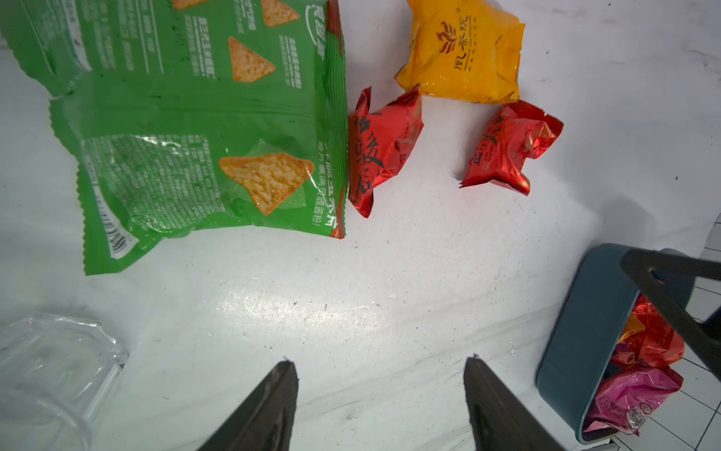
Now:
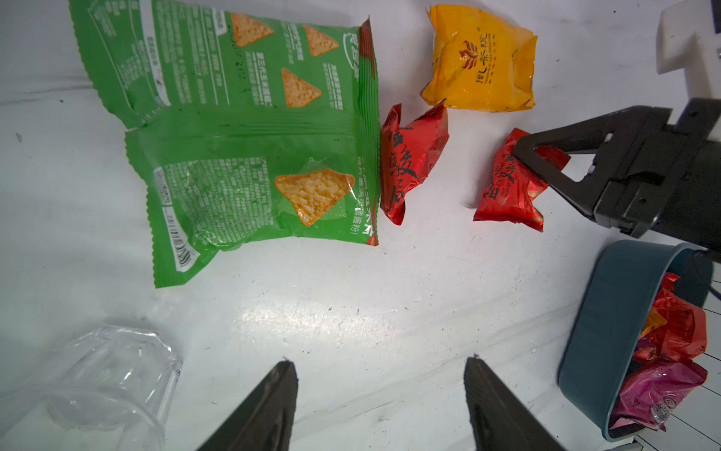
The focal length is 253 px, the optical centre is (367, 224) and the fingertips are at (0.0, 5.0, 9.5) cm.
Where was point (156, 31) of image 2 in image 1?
out of view
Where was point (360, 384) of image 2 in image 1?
[327, 381]
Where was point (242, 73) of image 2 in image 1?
[180, 39]
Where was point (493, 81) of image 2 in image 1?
[473, 68]
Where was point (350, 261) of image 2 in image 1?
[317, 254]
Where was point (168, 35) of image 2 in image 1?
out of view
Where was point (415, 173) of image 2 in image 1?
[382, 163]
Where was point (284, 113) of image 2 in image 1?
[230, 88]
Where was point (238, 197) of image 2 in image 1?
[177, 178]
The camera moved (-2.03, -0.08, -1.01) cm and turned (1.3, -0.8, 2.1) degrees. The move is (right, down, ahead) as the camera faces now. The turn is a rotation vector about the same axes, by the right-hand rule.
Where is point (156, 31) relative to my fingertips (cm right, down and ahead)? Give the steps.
Match in image 1: out of view, so can't triangulate
Depth by eye ~ 10.5 cm
Right of the camera ~ -8.8 cm
Down from the camera ~ -7.6 cm
From the fingertips = (right, down, depth) - fingertips = (-8.8, -7.6, 10.5) - (0.0, 5.0, 9.5) = (-8.8, -12.6, 1.0) cm
Would closing now pinch that exact spot? no
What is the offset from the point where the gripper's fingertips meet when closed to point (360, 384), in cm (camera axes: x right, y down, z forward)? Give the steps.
Match in image 1: (327, 381)
Lens distortion: small
With the camera's turn undone = (327, 381) rotated by (-1.3, 0.8, -2.1) degrees = (336, 390)
Parallax in x = 336 - 360 = -24 px
Pixels from centre = 336 - 367 = -31 px
Depth = (focal length * move right - pixels from centre * move ahead) / parallax = (253 * (-2.03) - (-31) * (-1.01)) / (-24) = (-513.59 - 31.31) / (-24) = -544.9 / (-24) = 22.7 cm
Right of the camera ~ -0.7 cm
Down from the camera ~ 13.4 cm
From the fingertips = (right, down, depth) - fingertips = (-0.7, 13.4, 22.7) - (0.0, 5.0, 9.5) = (-0.7, 8.4, 13.2) cm
Would closing now pinch that exact spot? no
